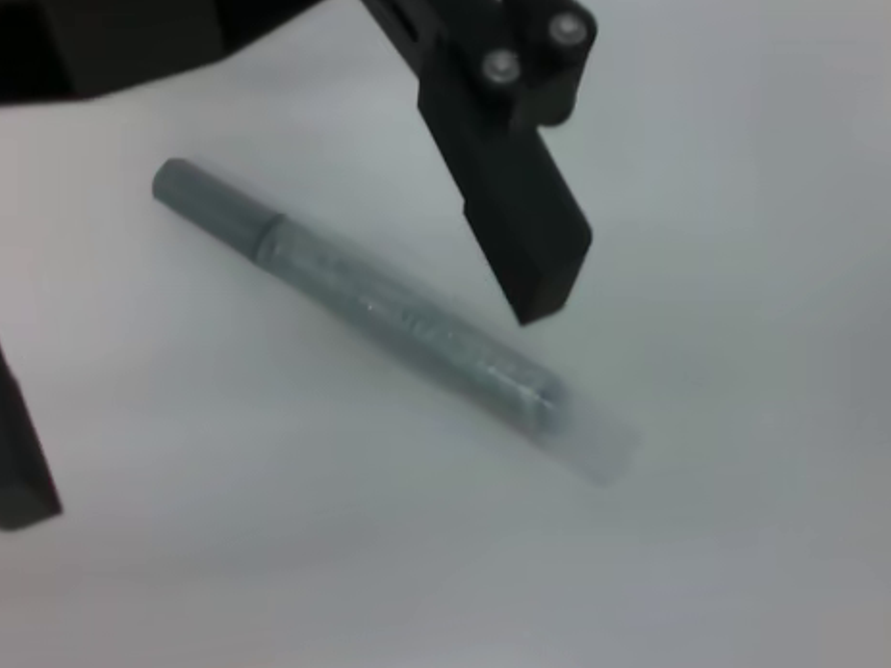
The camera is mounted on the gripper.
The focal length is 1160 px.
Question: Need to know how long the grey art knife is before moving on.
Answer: approx. 13.0 centimeters

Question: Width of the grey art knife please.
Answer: approx. 1.7 centimeters

